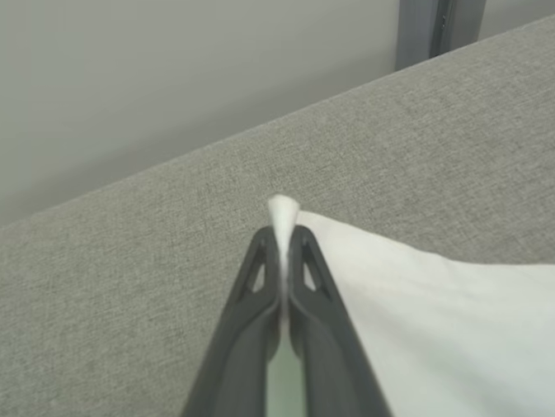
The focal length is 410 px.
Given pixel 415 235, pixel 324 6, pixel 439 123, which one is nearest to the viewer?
pixel 415 235

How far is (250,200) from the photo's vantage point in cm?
18.1

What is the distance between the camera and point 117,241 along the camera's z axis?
0.616ft

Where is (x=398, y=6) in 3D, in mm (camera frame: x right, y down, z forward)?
(139, -232, 455)

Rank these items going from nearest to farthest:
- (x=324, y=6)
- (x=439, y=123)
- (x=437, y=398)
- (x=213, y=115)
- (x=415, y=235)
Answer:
(x=437, y=398), (x=415, y=235), (x=439, y=123), (x=324, y=6), (x=213, y=115)

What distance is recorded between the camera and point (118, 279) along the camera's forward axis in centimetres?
17.4

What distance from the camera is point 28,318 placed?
176 mm

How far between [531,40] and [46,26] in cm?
41.9

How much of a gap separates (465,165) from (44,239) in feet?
0.651

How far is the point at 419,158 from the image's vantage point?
0.170m

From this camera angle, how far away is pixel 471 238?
0.144m

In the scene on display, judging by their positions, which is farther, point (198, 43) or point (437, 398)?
point (198, 43)

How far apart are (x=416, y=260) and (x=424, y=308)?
0.060ft

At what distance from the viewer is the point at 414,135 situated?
0.179m

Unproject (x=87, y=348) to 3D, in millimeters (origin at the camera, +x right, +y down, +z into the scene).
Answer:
(-74, 55, 159)

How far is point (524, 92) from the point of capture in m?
0.176

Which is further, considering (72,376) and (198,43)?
(198,43)

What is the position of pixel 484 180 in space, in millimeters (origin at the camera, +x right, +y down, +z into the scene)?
(82, -11, 156)

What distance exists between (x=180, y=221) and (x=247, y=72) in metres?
0.351

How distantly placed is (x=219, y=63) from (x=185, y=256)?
14.06 inches

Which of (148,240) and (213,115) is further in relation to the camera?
(213,115)

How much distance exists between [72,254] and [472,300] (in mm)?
170

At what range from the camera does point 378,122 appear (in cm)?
18.8
